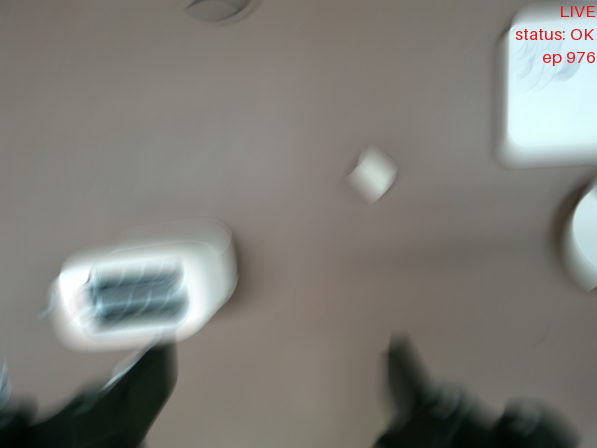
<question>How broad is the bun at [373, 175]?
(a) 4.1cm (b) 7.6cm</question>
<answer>a</answer>
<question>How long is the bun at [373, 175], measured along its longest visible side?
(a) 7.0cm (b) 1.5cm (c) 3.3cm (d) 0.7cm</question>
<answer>a</answer>
